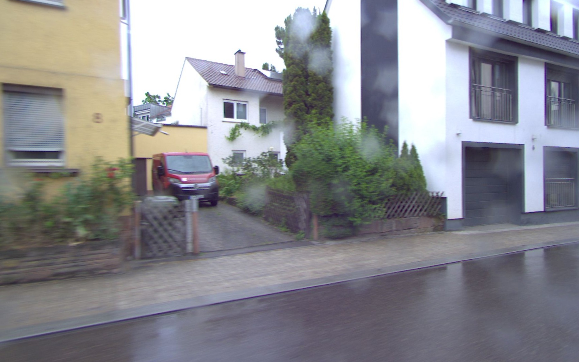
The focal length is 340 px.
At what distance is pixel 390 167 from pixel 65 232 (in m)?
7.42

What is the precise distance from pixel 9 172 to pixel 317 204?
223 inches

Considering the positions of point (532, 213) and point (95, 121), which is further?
point (532, 213)

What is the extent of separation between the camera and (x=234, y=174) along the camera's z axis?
1662 cm

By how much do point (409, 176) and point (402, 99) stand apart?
3271 mm

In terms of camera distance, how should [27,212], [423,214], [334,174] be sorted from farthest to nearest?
[423,214]
[334,174]
[27,212]

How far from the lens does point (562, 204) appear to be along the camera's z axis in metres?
12.6

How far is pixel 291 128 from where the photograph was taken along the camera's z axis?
14453 millimetres

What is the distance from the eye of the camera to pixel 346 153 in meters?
7.77

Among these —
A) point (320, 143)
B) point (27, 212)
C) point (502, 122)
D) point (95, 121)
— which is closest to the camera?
point (27, 212)

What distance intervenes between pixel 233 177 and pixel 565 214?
13.9 m

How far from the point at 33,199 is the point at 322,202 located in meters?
5.34

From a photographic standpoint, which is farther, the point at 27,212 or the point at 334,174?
the point at 334,174

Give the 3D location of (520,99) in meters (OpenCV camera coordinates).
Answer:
(7.80, -2.66, 11.27)

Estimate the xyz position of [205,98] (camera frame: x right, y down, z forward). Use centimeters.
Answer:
(-513, -484, 2040)

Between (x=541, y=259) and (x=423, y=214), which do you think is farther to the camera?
(x=541, y=259)

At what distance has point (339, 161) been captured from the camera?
7.79 metres

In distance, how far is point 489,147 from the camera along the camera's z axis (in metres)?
11.3

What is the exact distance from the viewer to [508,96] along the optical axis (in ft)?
36.5

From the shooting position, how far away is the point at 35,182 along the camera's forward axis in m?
4.81

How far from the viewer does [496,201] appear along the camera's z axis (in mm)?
11591

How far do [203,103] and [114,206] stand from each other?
626 inches

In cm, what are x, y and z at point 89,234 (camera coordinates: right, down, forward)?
(-313, 81, 527)
